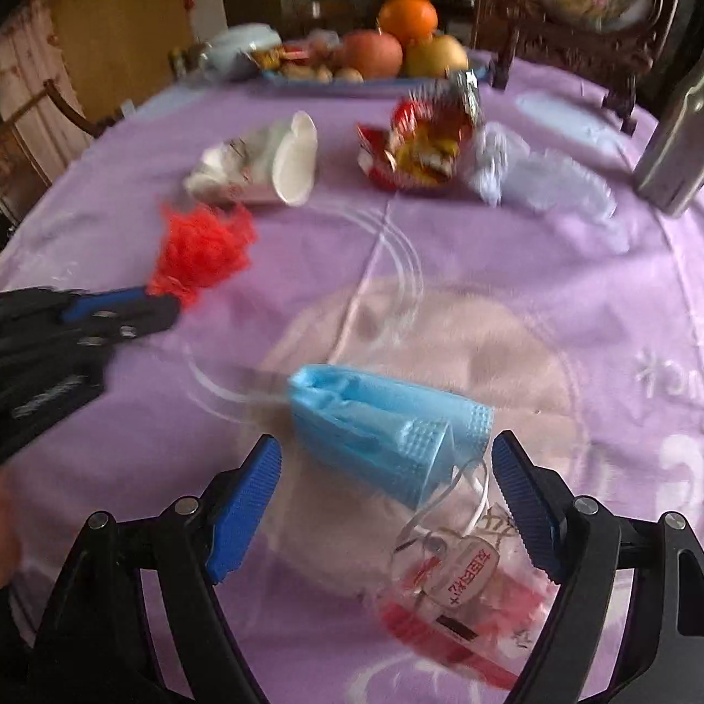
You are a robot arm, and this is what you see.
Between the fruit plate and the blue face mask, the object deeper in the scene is the fruit plate.
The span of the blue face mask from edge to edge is 38 millimetres.
